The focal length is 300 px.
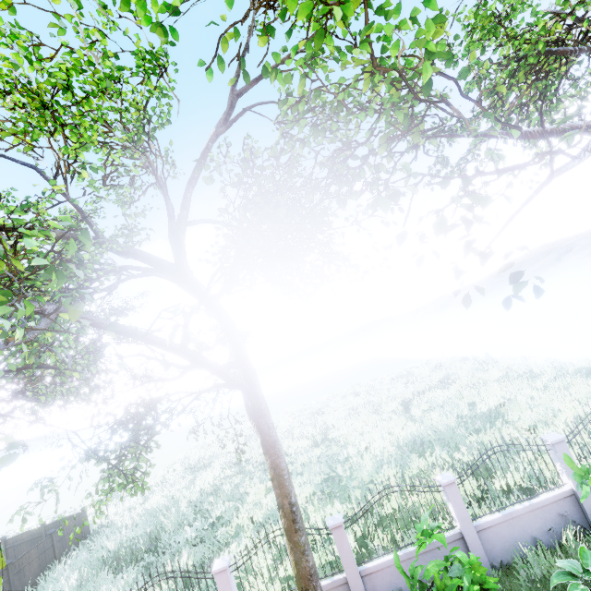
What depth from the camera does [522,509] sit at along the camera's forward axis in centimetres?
805

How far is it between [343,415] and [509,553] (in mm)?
20515

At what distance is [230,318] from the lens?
27.6ft

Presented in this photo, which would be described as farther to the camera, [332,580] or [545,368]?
[545,368]

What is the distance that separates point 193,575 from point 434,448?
1216cm

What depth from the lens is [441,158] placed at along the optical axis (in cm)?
954

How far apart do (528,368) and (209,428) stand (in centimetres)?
5091

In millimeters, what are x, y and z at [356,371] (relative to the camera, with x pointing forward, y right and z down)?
(60469, 12566, 15590)

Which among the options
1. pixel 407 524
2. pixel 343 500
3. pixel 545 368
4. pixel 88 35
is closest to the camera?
pixel 88 35

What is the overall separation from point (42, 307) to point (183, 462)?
105 ft

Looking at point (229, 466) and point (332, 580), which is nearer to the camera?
point (332, 580)

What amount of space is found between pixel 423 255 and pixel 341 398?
35.6 meters

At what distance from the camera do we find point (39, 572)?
15875 millimetres

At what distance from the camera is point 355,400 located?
32344 millimetres

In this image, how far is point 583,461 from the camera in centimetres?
1022

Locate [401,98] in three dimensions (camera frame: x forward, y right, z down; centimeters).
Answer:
(349, 125, -233)

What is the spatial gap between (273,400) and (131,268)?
57017 millimetres

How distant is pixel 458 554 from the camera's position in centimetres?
646

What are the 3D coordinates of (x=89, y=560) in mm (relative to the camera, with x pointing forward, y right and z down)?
(16062, -11219, 14381)

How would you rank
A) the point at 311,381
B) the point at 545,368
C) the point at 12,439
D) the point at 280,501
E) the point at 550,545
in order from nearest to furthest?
the point at 12,439 < the point at 280,501 < the point at 550,545 < the point at 545,368 < the point at 311,381

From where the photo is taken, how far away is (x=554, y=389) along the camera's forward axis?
1719 cm

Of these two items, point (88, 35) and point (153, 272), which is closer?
point (88, 35)

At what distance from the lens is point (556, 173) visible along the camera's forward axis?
3.25 metres
